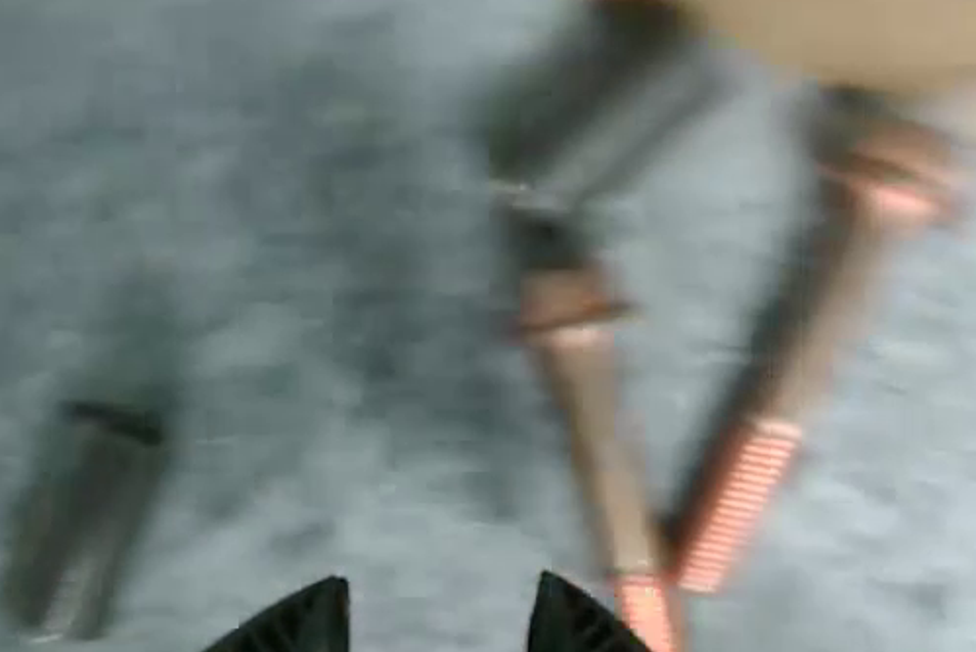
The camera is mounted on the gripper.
In a swap of the lone black sleeve at (85, 517) and the dark sleeve at (589, 108), is the dark sleeve at (589, 108)'s trip across the image toward the left or right? Return JSON. Answer: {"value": "left"}
Reading the image from its top edge downward, does the lone black sleeve at (85, 517) come before the dark sleeve at (589, 108)? Return JSON. Answer: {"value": "no"}
If you crop this photo from the bottom edge upward, is the lone black sleeve at (85, 517) the last of the two to be cut away, compared with the dark sleeve at (589, 108)? Return JSON. Answer: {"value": "no"}
For the slowest grab of the lone black sleeve at (85, 517), should the gripper parked at the left or right edge of the picture be used? Return JSON. Answer: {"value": "right"}
